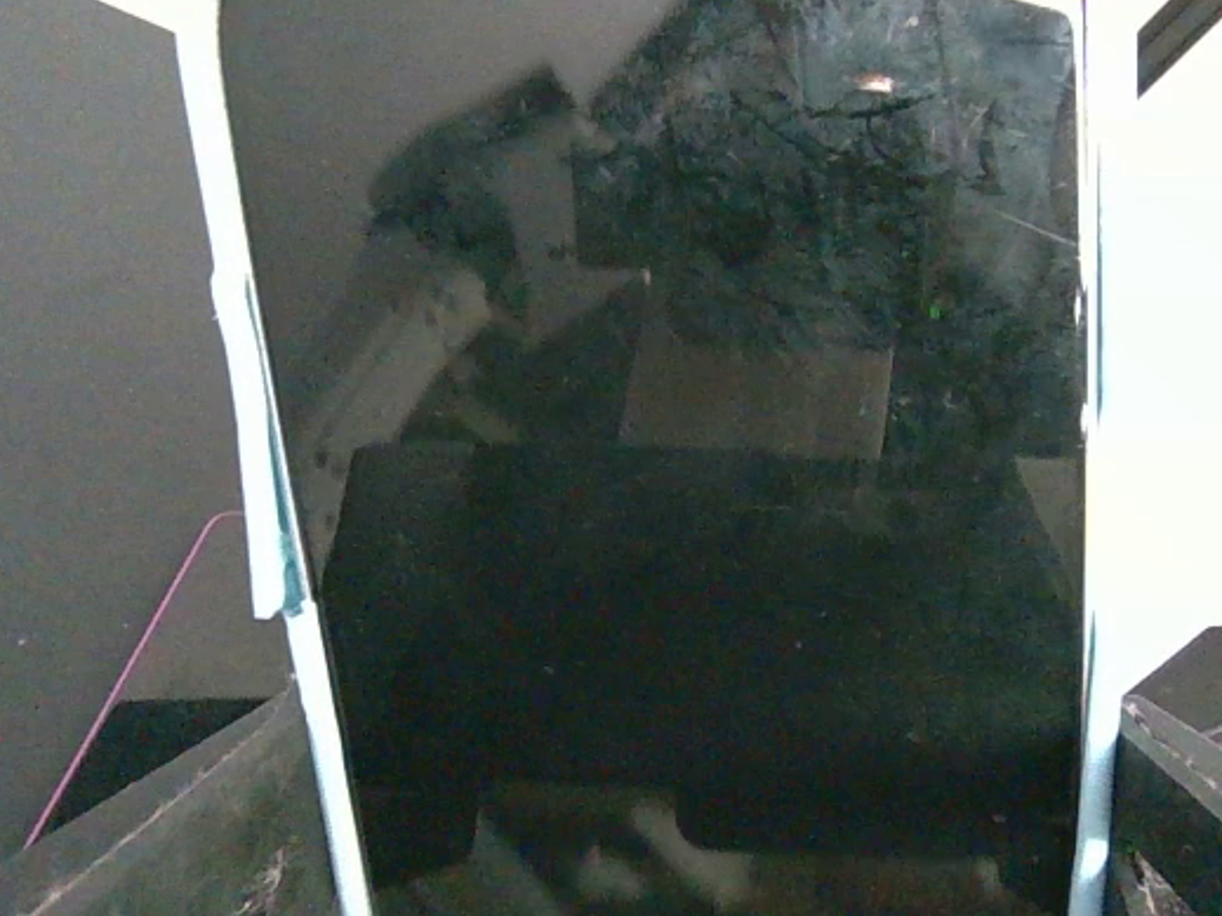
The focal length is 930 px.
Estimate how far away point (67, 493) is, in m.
0.329
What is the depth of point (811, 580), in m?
0.079
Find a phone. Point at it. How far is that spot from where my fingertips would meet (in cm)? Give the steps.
Where the fingertips would meet: pixel (710, 747), depth ≈ 9.6 cm
Phone: pixel (658, 267), depth ≈ 7.5 cm
Ahead = object depth - fingertip depth = 7.5 - 9.6 = -2.1 cm
Right of the fingertips ≈ -0.4 cm
Down from the fingertips ≈ -4.6 cm
Straight-line distance = √(ahead² + right² + down²) = √((-2.1)² + (-0.4)² + (-4.6)²) = 5.1 cm
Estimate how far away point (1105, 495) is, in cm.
7.6
